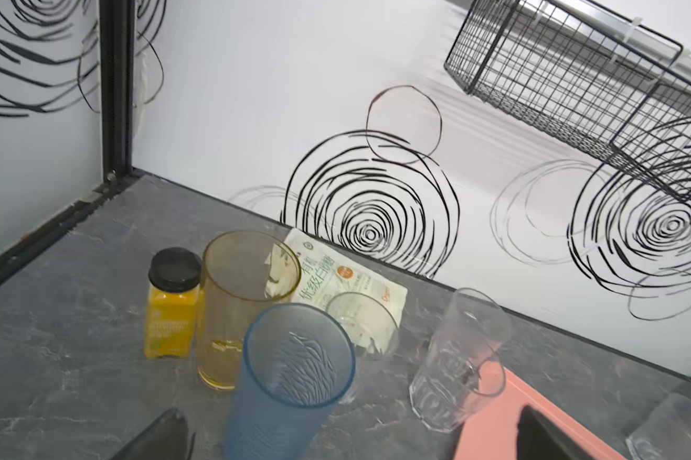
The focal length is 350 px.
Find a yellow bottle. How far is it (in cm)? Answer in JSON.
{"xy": [176, 265], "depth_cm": 31.6}
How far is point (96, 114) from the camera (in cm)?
51.6
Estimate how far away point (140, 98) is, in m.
0.56
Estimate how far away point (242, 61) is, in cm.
52.8
